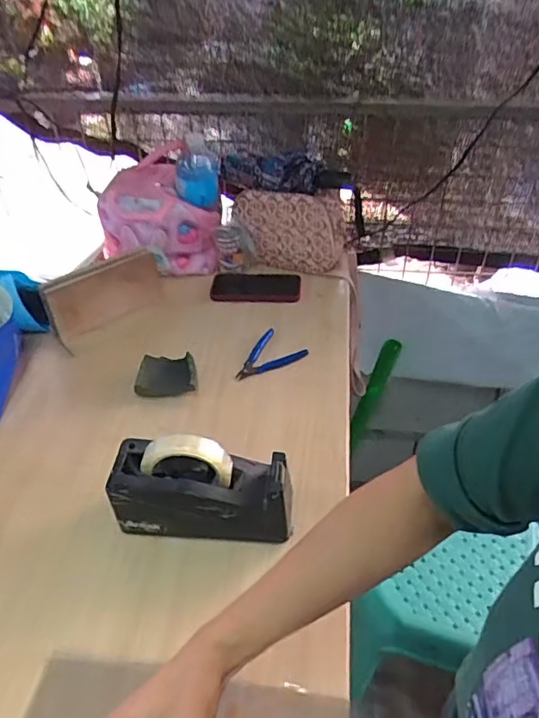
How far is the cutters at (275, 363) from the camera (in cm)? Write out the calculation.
Edge pixels: (272, 328), (239, 380)
Real size ~ 10.2 cm
Apparent size = sqrt((272 - 239)**2 + (380 - 328)**2) = 62 px
Focal length ~ 540 px
Depth = focal length * real size / apparent size = 540 * 10.2 / 62 = 88.8 cm
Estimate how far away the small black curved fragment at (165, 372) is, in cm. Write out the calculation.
Edge pixels: (136, 376), (197, 376)
Real size ~ 9.7 cm
Apparent size = 197 - 136 = 61 px
Depth = focal length * real size / apparent size = 540 * 9.7 / 61 = 85.9 cm
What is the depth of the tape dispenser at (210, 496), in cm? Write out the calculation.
Edge pixels: (106, 481), (292, 494)
Real size ~ 22.7 cm
Apparent size = sqrt((292 - 106)**2 + (494 - 481)**2) = 186 px
Depth = focal length * real size / apparent size = 540 * 22.7 / 186 = 65.9 cm
